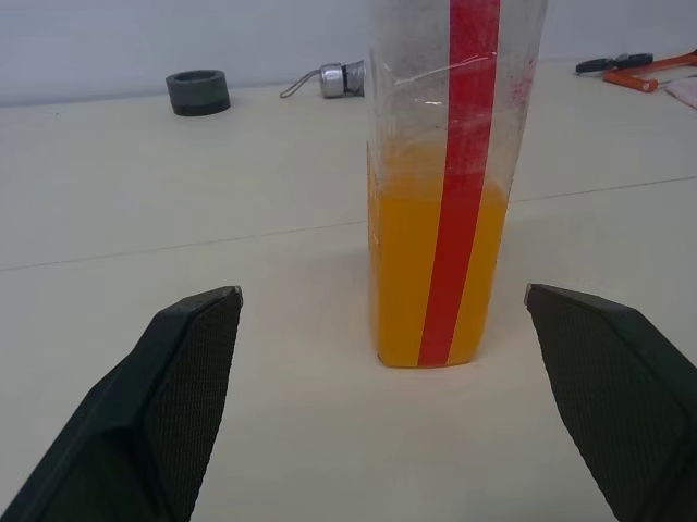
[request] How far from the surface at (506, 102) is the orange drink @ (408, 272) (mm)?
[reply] 63 millimetres
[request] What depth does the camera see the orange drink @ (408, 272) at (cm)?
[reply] 15.3 centimetres
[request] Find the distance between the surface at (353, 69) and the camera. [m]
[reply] 0.506 metres
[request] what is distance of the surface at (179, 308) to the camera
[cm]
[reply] 8.1 centimetres
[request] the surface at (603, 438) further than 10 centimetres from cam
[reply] No
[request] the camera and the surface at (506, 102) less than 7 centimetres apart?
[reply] No
